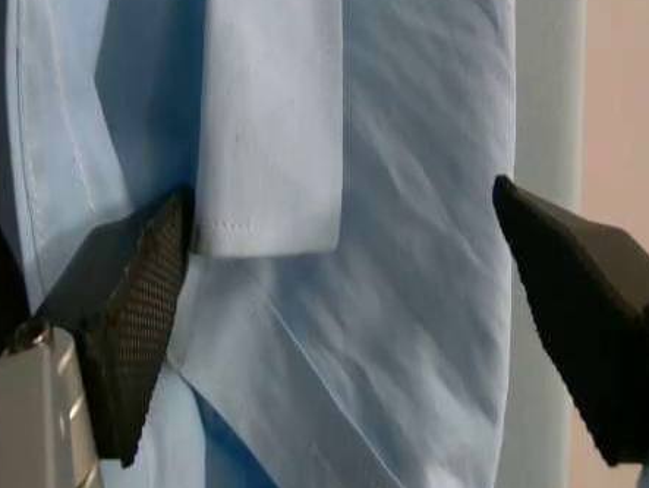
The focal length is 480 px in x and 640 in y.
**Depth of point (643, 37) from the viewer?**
Somewhere near 66 cm.

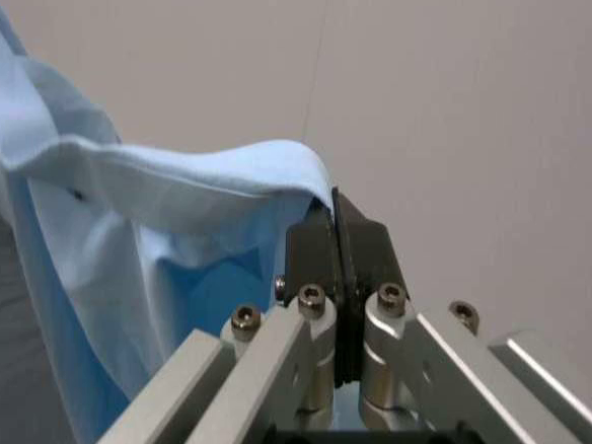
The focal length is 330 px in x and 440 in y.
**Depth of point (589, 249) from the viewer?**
Somewhere near 48 cm.

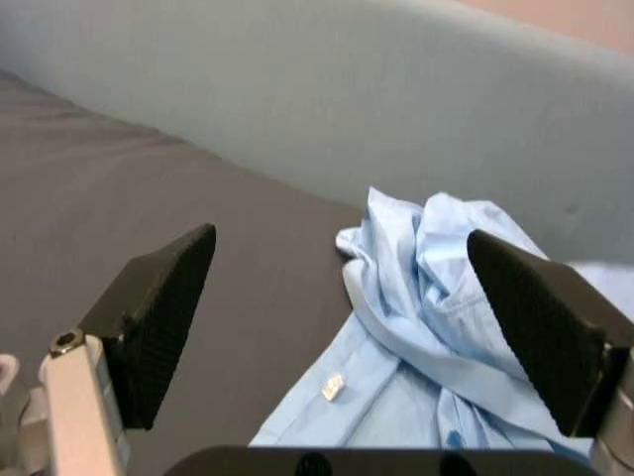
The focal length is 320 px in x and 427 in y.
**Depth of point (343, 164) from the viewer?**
Somewhere near 75 cm.

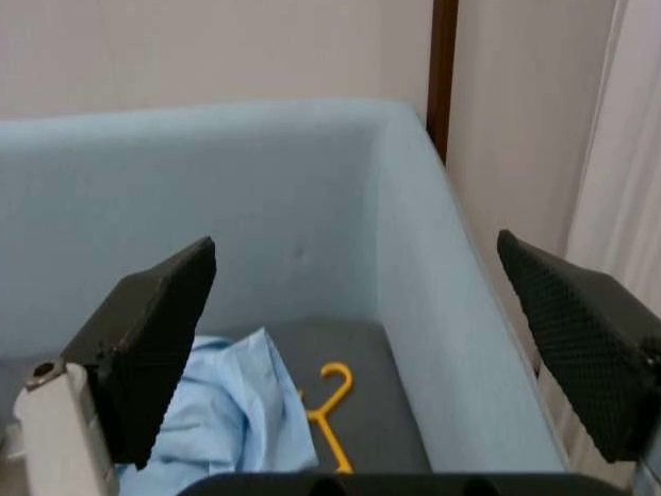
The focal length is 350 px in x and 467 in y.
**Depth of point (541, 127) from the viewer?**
Somewhere near 89 cm.

